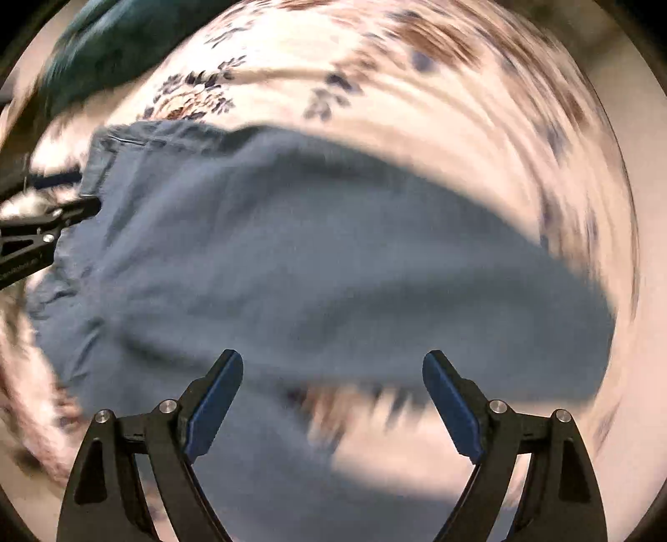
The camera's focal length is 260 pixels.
Looking at this photo, would you say the spot at pixel (426, 401) is nearer to the camera than the spot at pixel (237, 111)? Answer yes or no.
yes

How far does the spot at pixel (387, 170) lie from the point of view of this shot? (in centimeters)
About 22.9 cm.

i need the depth for the spot at pixel (294, 90)
(in centimeters)
Its depth is about 25.2 cm.

Seen from the camera, which is farther off, the spot at pixel (429, 303) or the spot at pixel (142, 123)?
Probably the spot at pixel (142, 123).

Depth reading at the spot at pixel (171, 94)? (in centimeters)
Close to 26.7 cm.

